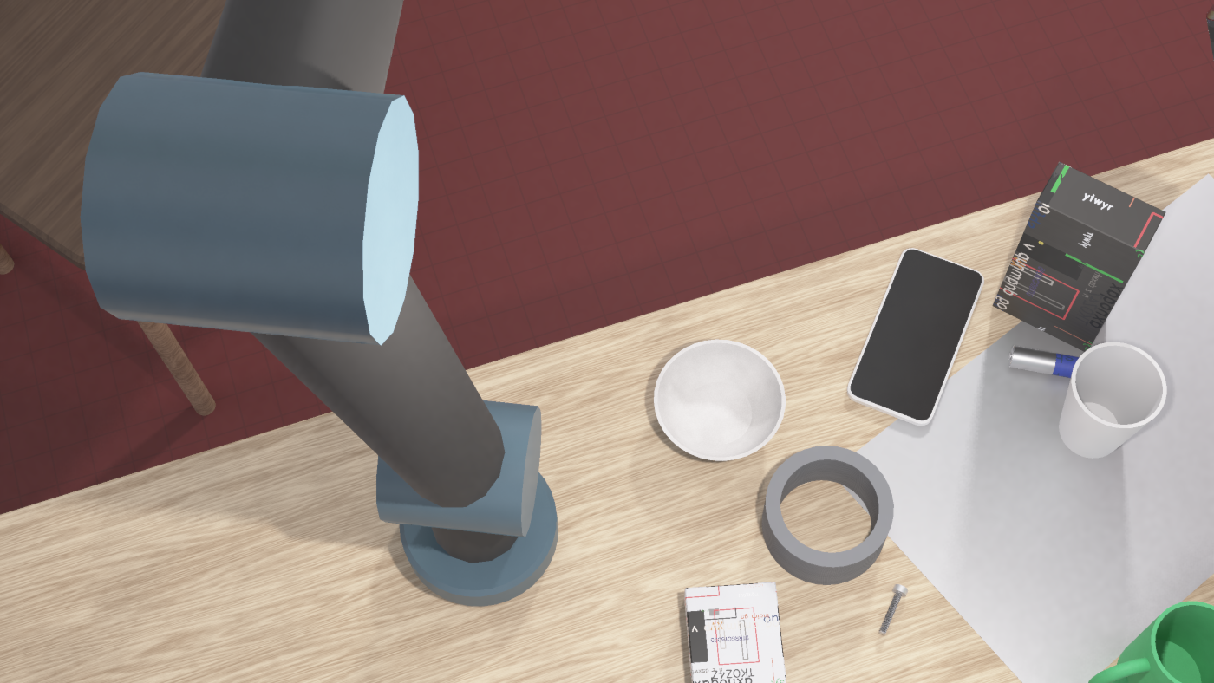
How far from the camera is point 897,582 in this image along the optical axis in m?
1.30

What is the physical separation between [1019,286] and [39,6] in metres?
1.25

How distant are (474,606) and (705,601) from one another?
0.600ft

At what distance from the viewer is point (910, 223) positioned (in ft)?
7.72

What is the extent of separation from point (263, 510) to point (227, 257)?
0.79 meters

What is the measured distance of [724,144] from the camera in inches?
95.12

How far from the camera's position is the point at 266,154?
587mm

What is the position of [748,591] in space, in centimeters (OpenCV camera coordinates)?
(10.9, 19.2, 127.4)

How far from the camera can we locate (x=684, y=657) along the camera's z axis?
1285 mm

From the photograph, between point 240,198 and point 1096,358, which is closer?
point 240,198

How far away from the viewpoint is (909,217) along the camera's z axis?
2.36 metres

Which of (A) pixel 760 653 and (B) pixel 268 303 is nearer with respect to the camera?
(B) pixel 268 303

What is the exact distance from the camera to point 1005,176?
2382 millimetres

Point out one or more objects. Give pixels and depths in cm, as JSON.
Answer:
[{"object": "bolt", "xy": [893, 606], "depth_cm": 128.9}, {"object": "phone", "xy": [916, 336], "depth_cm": 138.4}]

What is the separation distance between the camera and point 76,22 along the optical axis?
1.97m

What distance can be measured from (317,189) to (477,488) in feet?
1.80

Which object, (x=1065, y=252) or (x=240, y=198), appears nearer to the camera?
(x=240, y=198)

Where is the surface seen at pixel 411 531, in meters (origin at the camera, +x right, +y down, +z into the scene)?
(-0.153, 0.149, 1.296)
